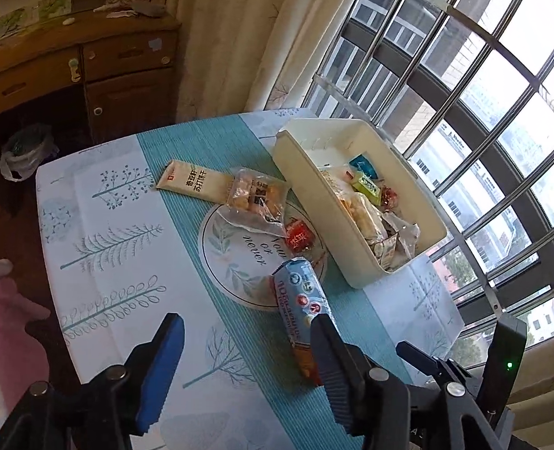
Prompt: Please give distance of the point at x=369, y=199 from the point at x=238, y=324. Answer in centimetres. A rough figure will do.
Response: Roughly 34 cm.

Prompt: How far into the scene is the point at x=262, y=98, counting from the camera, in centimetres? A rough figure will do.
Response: Roughly 60 cm.

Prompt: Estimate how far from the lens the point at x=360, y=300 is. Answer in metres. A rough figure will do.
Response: Roughly 0.43 m.

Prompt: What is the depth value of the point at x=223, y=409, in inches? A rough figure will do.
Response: Roughly 11 in.

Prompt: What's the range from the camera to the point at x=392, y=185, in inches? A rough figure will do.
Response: Roughly 23 in.

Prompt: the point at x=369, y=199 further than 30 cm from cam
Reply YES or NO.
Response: YES.

